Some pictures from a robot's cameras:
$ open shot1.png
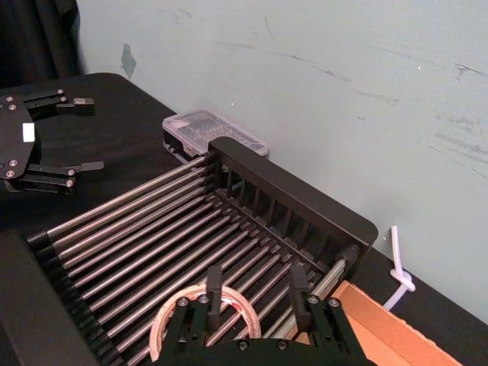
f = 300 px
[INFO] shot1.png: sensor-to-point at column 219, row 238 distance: 35cm
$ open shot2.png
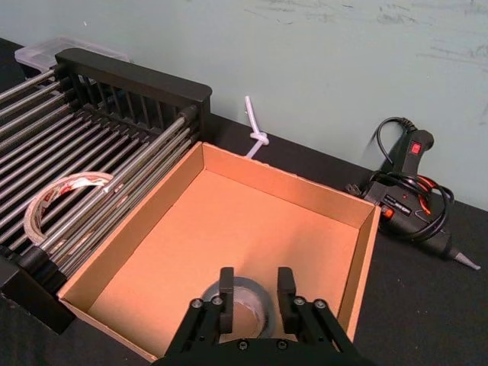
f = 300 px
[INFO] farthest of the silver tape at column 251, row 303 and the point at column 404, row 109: The point at column 404, row 109
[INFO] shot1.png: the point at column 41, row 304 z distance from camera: 20cm
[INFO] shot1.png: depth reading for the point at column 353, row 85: 32cm
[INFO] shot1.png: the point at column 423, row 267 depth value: 34cm
